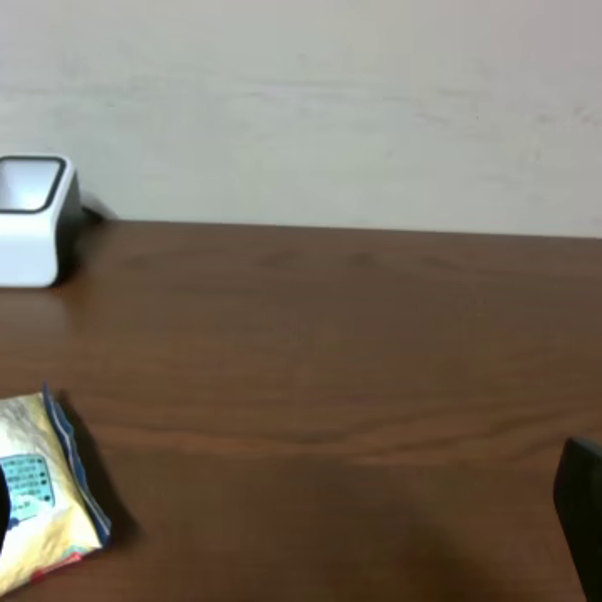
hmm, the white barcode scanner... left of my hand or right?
left
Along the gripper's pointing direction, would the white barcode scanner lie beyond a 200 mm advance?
yes
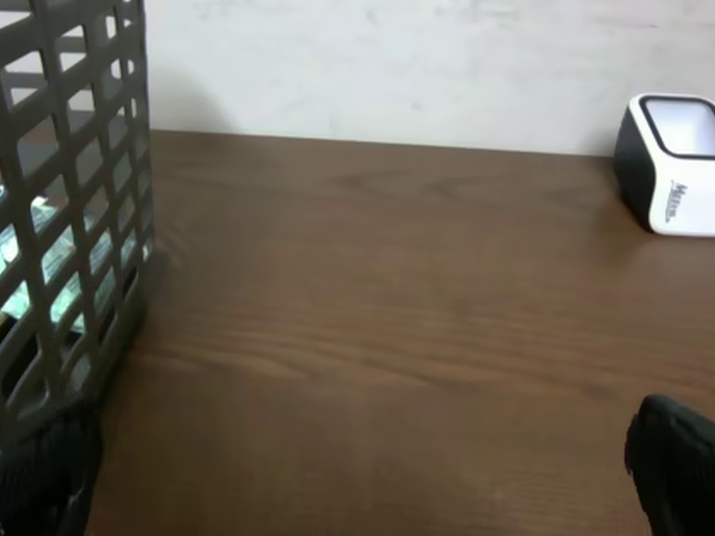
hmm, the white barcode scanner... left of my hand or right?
right
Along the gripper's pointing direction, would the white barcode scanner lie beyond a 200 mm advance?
yes
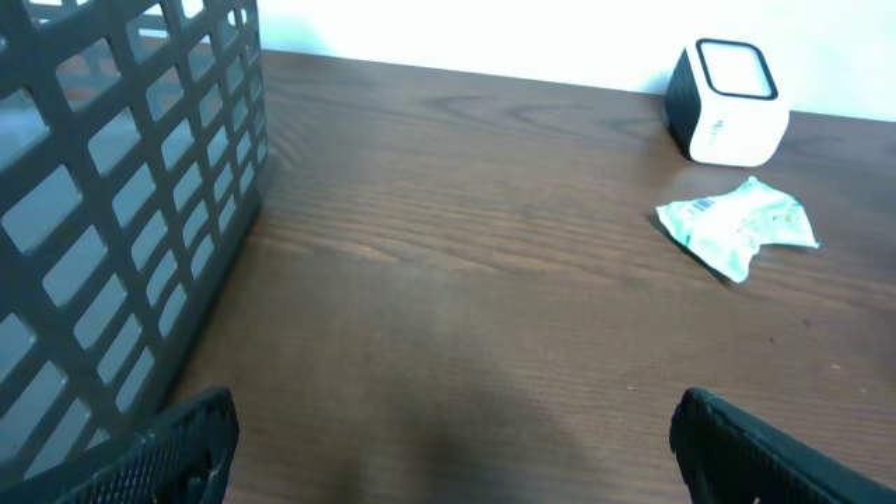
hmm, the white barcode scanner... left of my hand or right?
right
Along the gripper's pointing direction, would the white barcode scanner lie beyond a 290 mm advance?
yes
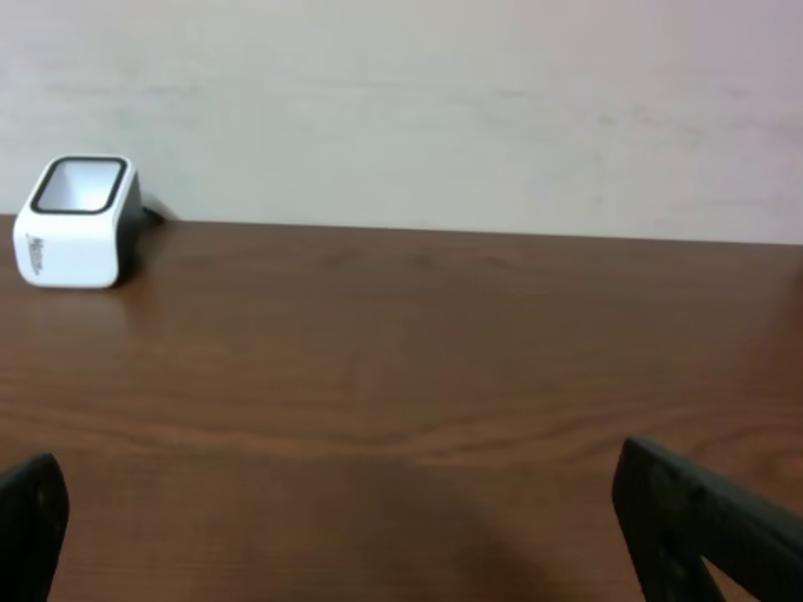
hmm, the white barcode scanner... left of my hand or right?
left
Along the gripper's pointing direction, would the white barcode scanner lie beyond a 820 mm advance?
no
